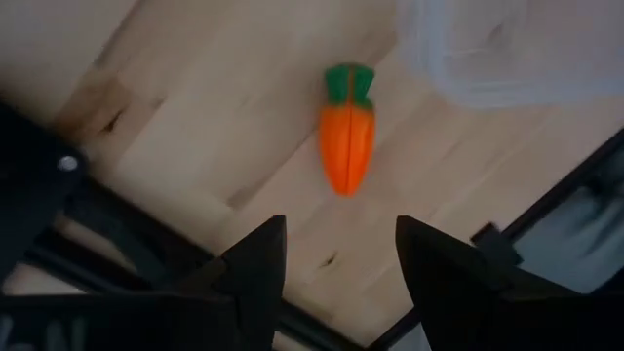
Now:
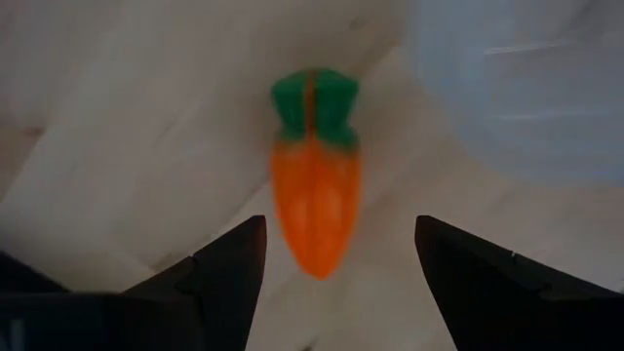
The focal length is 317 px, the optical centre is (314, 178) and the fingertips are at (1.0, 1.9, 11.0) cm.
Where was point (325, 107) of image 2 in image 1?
[358, 85]
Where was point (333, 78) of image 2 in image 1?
[363, 67]
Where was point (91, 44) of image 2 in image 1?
[201, 49]
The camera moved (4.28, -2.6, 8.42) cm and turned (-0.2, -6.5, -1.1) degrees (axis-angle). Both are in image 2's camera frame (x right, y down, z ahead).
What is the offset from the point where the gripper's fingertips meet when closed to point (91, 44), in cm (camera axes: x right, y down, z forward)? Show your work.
Match in image 1: (201, 49)
Lens distortion: small
Without the rotation = (201, 49) rotated by (0.2, 6.5, 1.1) degrees = (242, 50)
Shift in x = 242 - 91 = 151 px
Pixels from centre = 242 - 314 = -72 px
Depth = (focal length * move right - pixels from centre * move ahead) / shift = (317 * 4.28 - (-72) * 8.42) / 151 = (1356.76 - (-606.24)) / 151 = 1963 / 151 = 13.0 cm
Right of the camera ≈ -9.3 cm
Down from the camera ≈ -5.6 cm
From the fingertips = (right, down, depth) - fingertips = (-9.3, -5.6, 13.0) - (1.0, 1.9, 11.0) = (-10.3, -7.5, 2.0) cm
Between the fingers? no
